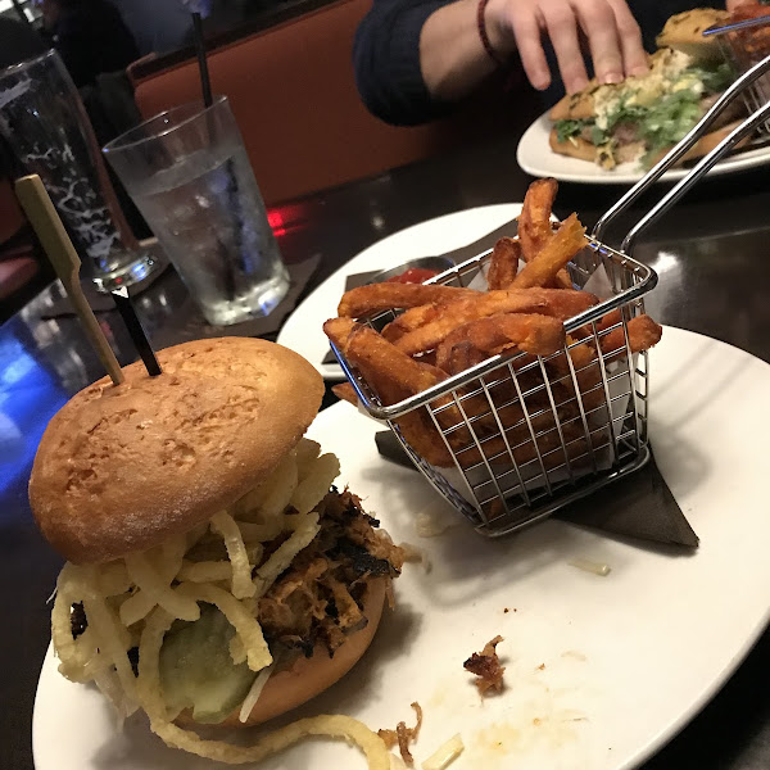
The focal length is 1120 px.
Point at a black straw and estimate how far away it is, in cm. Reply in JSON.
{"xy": [211, 126], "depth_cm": 61.8}
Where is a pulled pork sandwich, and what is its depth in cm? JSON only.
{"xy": [211, 546], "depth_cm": 38.2}
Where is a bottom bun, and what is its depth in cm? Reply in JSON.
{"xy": [309, 667], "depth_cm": 37.4}
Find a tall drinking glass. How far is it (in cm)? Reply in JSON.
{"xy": [204, 207], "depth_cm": 61.8}
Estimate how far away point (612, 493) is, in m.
0.400
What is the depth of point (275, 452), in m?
0.373
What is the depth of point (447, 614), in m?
0.392
